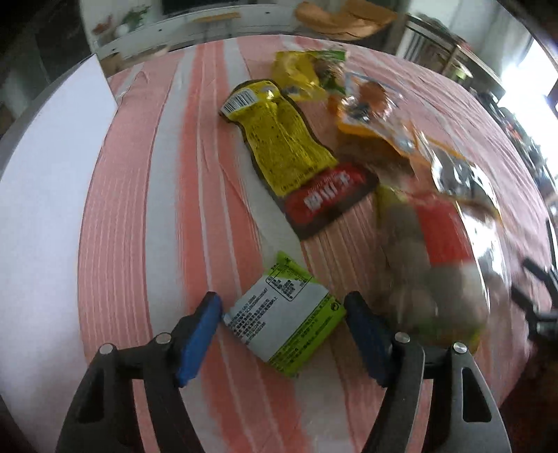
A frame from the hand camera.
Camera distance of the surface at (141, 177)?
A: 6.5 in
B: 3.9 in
A
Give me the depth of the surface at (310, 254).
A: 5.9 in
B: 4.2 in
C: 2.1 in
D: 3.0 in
A
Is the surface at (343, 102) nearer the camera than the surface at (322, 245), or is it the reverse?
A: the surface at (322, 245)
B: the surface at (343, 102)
A
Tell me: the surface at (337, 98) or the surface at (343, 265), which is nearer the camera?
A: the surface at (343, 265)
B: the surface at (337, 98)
A
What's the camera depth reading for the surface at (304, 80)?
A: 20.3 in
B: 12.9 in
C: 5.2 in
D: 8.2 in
D
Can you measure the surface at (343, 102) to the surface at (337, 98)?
0.5 in
